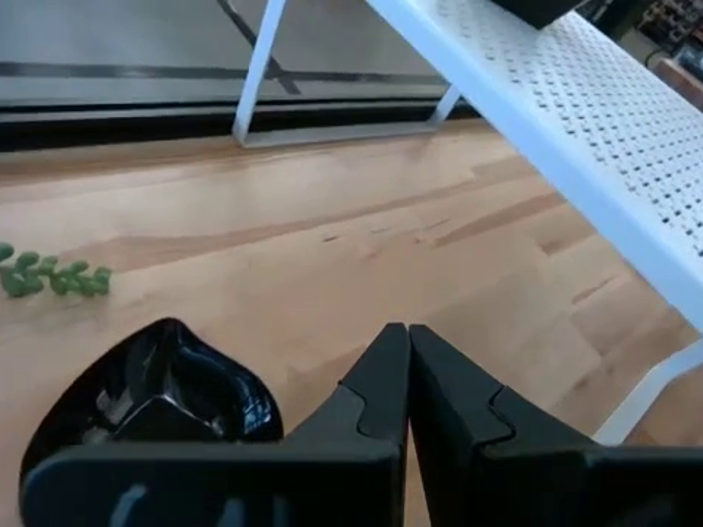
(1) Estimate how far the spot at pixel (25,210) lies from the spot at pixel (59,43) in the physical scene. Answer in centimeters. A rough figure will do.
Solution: Estimated: 178 cm.
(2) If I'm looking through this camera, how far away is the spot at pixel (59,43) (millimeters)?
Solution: 1641 mm or so.
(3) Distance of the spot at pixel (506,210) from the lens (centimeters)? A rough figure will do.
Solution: I'd say 43 cm.
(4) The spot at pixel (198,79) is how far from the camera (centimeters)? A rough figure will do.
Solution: The camera is 182 cm from the spot at pixel (198,79).
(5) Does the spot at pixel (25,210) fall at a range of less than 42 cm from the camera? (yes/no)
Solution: Yes.
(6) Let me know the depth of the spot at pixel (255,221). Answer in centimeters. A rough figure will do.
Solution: About 30 cm.
